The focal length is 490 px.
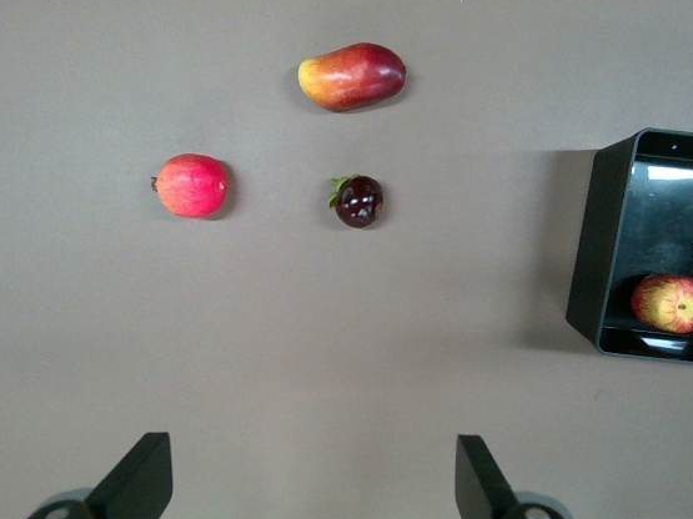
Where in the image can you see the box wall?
(588, 260)

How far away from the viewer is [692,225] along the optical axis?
60.6cm

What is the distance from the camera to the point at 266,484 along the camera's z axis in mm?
660

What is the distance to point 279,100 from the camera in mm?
597

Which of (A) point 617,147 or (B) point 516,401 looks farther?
(B) point 516,401

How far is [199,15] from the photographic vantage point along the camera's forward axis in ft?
1.928

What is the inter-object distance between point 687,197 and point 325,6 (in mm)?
502

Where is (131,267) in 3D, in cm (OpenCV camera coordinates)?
(-27.9, 1.1, 62.6)

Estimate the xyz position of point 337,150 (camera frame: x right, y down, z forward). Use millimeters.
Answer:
(-11, -134, 602)

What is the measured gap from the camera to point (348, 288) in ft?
2.043

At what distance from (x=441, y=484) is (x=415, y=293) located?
10.69 inches

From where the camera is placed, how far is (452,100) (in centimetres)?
59.3

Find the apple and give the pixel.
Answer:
(673, 302)

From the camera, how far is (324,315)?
2.059 feet

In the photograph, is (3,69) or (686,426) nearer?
(3,69)

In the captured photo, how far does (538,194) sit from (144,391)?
1.896 feet

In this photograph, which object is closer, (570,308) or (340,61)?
(340,61)

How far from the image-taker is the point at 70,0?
1.930ft

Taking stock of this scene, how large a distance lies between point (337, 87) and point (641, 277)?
447mm
